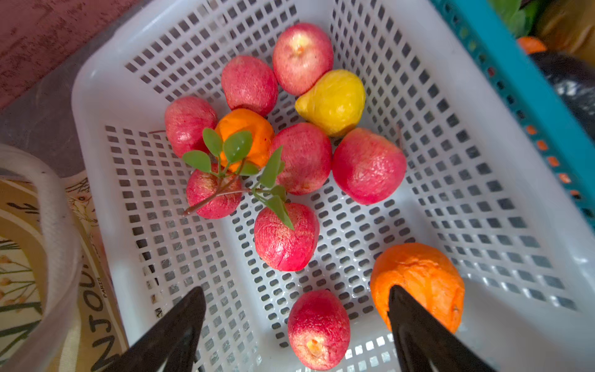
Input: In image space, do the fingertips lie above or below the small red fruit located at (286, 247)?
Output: below
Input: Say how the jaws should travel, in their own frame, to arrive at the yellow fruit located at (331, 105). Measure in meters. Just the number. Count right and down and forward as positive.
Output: +0.034, -0.061, +0.125
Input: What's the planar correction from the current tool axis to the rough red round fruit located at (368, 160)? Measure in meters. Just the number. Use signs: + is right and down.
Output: +0.058, -0.029
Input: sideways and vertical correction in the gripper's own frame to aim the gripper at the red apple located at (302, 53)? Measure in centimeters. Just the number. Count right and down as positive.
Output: +1.0, -9.9
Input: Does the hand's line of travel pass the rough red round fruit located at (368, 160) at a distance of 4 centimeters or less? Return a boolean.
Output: false
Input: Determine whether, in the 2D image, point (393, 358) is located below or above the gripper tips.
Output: below
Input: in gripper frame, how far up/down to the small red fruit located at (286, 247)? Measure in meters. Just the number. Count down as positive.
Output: +0.033
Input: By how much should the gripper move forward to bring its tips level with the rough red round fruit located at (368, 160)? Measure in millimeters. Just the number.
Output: 85
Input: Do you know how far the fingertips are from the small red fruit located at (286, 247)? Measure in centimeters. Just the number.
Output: 7.5
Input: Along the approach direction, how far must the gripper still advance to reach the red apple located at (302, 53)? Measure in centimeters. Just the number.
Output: 15.5
